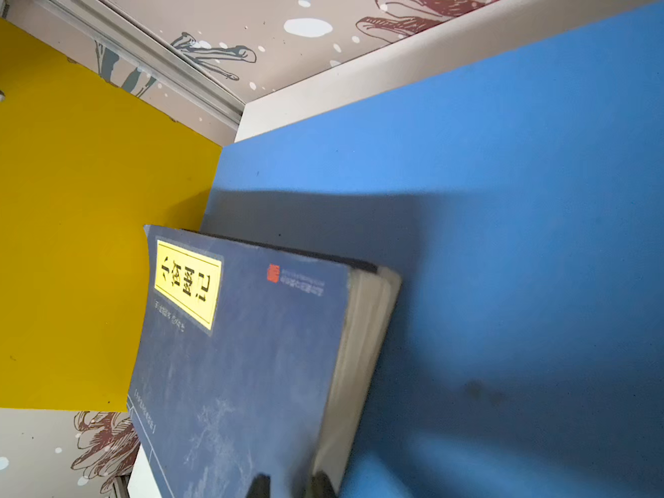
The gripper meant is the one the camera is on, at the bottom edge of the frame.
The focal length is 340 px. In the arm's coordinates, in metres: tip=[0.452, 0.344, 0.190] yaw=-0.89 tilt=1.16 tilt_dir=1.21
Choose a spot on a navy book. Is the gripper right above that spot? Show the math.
Navy book: at (242, 365)
Where the gripper would land: (339, 485)
Offset right in the image ≈ -0.027 m
Offset up in the image ≈ 0.038 m
Image right, in the arm's axes = (cos(yaw), sin(yaw)) = (cos(-0.89), sin(-0.89)) = (0.629, -0.777)
Image up, in the arm's axes = (-sin(yaw), cos(yaw)) = (0.777, 0.629)
Move = offset right × image right + offset up × image up = -0.027 × (0.629, -0.777) + 0.038 × (0.777, 0.629) = (0.013, 0.045) m
Goal = tip + move = (0.452, 0.344) + (0.013, 0.045) = (0.465, 0.389) m
Length of the move = √(0.013² + 0.045²) = 0.047 m
Lined up (within 0.02 m)? 0.047 ≥ 0.02, so no
